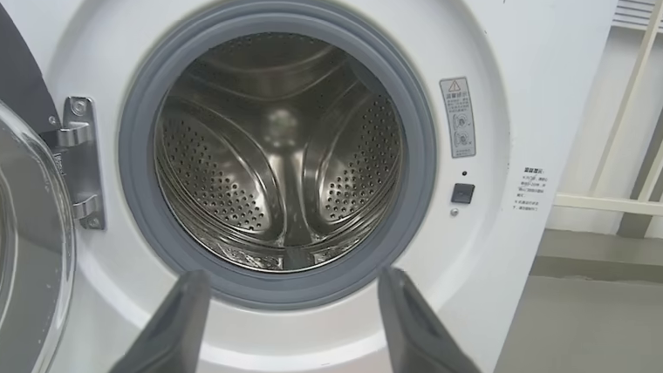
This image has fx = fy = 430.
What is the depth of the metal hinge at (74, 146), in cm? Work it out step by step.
Physical size: about 12.6 cm
Edge pixels: (69, 97), (82, 225)
Size in the image = sqrt((82 - 69)^2 + (225 - 97)^2) = 129 px
Depth = focal length * physical size / size in the image = 430 * 12.6 / 129 = 42.0 cm
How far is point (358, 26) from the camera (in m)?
0.38
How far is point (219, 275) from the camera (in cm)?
49.2
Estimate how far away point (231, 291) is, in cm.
49.6
